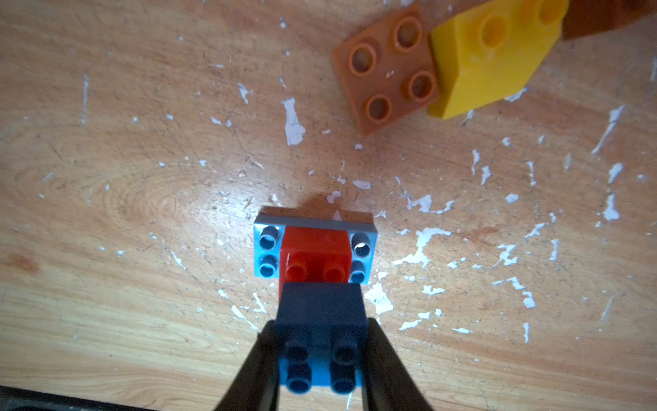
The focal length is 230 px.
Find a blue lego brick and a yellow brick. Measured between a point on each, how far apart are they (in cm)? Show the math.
Blue lego brick: at (320, 317), depth ≈ 7.9 cm
Yellow brick: at (493, 45), depth ≈ 7.0 cm
Difference in the image plane ≈ 9.7 cm
Depth difference = 7.9 − 7.0 = 0.9 cm
Total distance = √(difference in the image plane² + depth difference²) = √(9.7² + 0.9²) = 9.7 cm
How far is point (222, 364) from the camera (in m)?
0.17
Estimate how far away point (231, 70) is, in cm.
10.0
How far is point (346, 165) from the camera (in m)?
0.12
